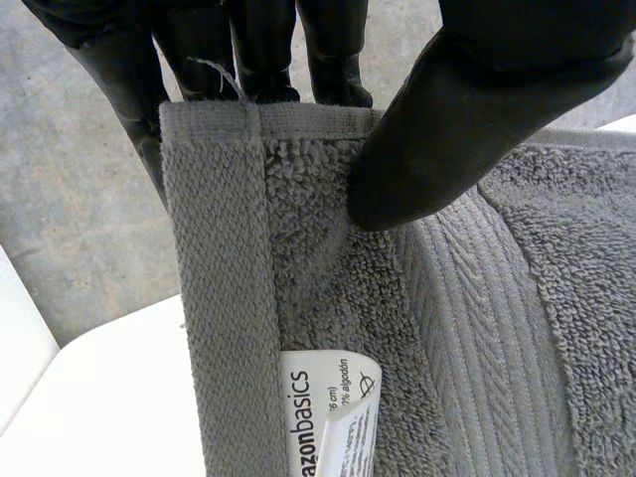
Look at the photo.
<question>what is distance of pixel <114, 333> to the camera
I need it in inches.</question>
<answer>around 21.3 inches</answer>
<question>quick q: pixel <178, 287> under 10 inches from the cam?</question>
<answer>no</answer>
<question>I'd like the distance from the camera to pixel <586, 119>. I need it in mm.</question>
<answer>around 820 millimetres</answer>
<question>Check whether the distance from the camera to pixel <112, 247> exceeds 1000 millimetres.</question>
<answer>no</answer>
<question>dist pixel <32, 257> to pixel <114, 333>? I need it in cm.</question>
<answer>around 15.6 centimetres</answer>
